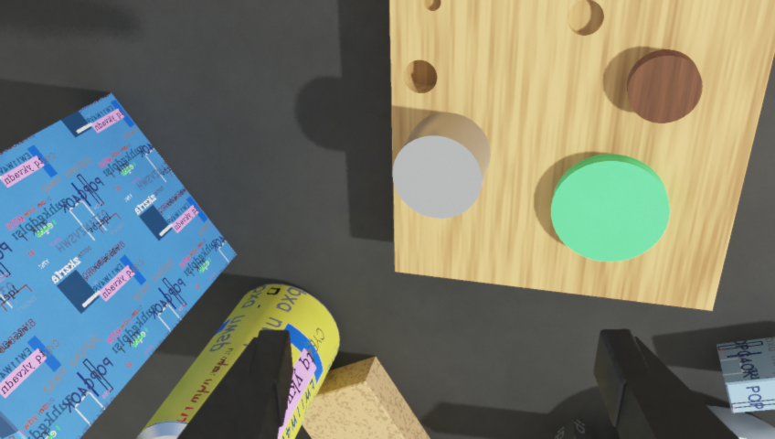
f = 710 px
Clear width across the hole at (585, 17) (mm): 14 mm
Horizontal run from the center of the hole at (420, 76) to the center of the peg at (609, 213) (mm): 100 mm
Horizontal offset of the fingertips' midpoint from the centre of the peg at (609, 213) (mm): 63 mm
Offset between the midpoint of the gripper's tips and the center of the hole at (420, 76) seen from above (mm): 43 mm
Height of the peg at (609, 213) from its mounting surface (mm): 8 mm
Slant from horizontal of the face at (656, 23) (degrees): 0 degrees
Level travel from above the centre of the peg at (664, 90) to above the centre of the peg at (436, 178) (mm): 93 mm
